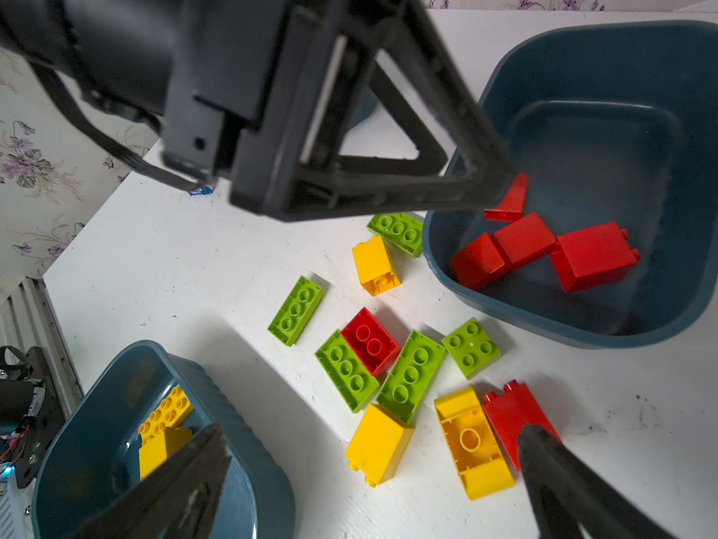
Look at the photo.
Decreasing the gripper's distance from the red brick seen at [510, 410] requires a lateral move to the right.
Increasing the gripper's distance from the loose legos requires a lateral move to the left.
